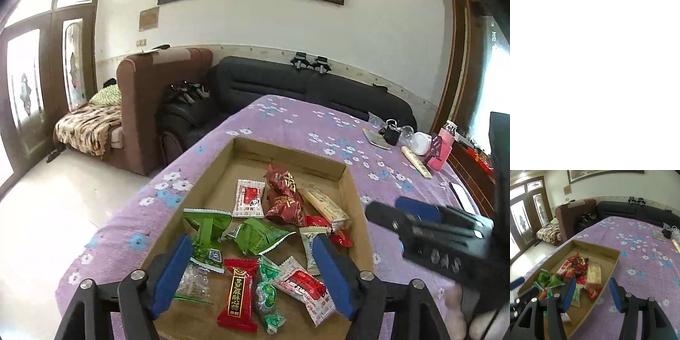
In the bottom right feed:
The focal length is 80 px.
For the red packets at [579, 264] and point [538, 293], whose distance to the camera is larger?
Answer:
The red packets at [579, 264].
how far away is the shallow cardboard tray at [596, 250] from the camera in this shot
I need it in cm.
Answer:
~28.6 cm.
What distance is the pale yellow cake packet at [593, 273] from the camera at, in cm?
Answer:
~20.5 cm.
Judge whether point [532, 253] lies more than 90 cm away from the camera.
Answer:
Yes.
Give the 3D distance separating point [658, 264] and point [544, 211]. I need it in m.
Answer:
~3.475 m.
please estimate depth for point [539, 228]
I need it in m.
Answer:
~2.361 m.
